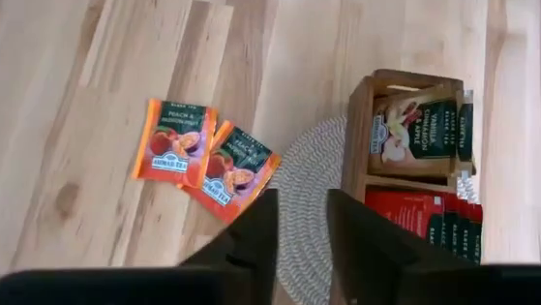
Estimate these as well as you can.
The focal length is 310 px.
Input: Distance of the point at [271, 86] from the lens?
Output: 308 mm
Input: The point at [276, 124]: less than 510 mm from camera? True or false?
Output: true
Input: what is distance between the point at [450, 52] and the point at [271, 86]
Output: 190 mm
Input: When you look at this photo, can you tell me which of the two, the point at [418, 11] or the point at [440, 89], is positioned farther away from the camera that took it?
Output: the point at [418, 11]
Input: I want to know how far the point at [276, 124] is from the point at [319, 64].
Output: 77 mm
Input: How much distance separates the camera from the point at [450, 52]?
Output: 317 mm
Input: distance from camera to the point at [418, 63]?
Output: 314 mm
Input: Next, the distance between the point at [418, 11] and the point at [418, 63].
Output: 61 mm
